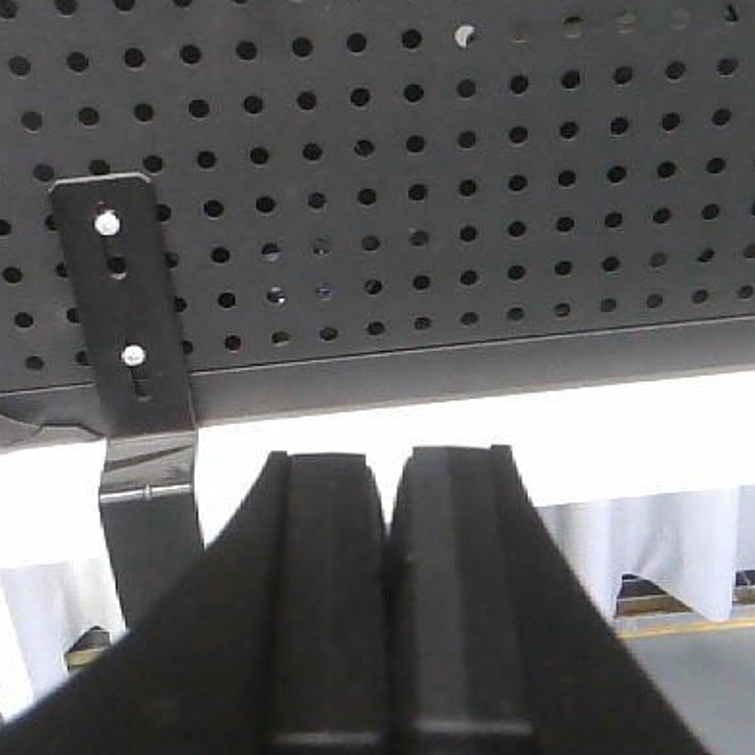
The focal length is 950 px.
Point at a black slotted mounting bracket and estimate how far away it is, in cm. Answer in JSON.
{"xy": [106, 224], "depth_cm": 29.1}
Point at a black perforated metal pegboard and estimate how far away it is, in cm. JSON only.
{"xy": [495, 99], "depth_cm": 28.9}
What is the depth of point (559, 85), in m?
0.288
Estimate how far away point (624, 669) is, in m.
0.075
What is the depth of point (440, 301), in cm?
31.7
